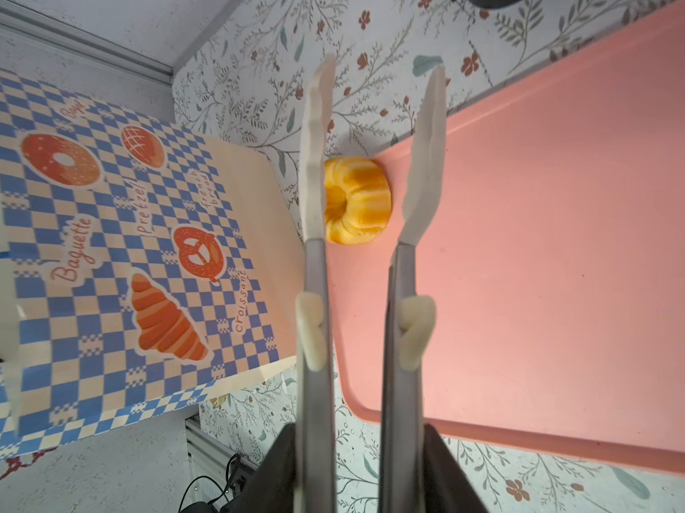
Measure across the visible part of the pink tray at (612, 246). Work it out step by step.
Real size ≈ 27.3 cm
Edge pixels: (610, 37), (610, 461)
Size in pixels = 461 − 37 = 424 px
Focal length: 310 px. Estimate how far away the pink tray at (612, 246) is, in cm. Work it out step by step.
Depth = focal length × real size / size in pixels = 310 × 27.3 / 424 = 20.0 cm
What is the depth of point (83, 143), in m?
0.247
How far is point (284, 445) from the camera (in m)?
0.080
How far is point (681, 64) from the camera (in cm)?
18.9
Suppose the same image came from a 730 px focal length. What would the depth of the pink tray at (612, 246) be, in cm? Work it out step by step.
Depth = focal length × real size / size in pixels = 730 × 27.3 / 424 = 47.0 cm
